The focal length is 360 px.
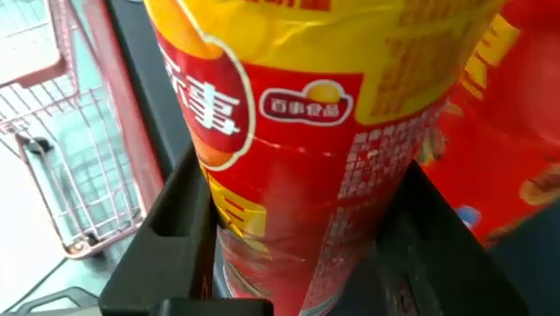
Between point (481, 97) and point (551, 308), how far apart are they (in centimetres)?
13.2

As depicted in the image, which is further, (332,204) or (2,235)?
(2,235)

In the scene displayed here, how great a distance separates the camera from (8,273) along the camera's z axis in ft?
3.592

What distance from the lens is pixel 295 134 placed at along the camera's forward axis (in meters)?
0.063

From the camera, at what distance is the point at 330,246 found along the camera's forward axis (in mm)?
97

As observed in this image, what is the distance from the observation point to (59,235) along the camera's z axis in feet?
3.512

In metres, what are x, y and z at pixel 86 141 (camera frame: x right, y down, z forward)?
(-0.725, -0.060, 1.329)

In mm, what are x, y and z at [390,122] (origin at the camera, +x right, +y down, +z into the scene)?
(19, -6, 64)

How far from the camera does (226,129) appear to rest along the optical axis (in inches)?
2.61

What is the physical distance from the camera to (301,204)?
8.0 cm

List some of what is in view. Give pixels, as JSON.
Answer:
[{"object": "wire cart", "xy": [52, 108]}]

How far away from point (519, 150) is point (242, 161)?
12.4 cm

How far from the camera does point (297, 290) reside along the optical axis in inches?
4.66

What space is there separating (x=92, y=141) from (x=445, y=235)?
1.444 metres

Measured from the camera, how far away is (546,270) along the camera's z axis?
0.693 feet

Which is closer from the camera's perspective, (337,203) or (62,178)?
(337,203)

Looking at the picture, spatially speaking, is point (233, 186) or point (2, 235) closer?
point (233, 186)

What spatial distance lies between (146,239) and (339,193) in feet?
0.144
